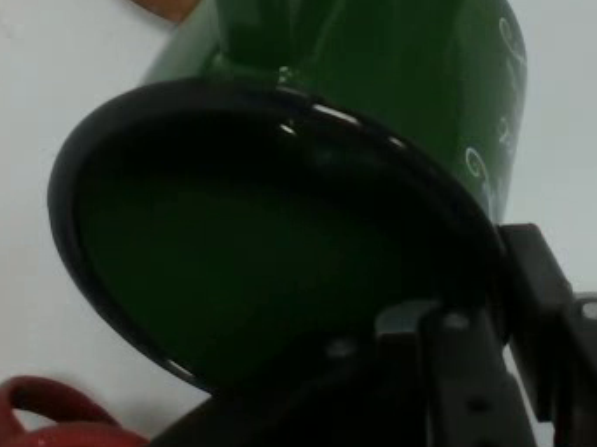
How far is the spot at (x=482, y=440) located from the green mug at (x=336, y=75)? Report lengths in millimeters. Leave out the unit.
Answer: 68
Quick one: the spot at (x=243, y=351) nearer the lens than the green mug at (x=336, y=75)? Write 1 for yes and 0 for no.
Answer: 0
Please identify which of the spot at (x=42, y=39) and the spot at (x=437, y=138) is nearest the camera.
Answer: spot at (x=437, y=138)
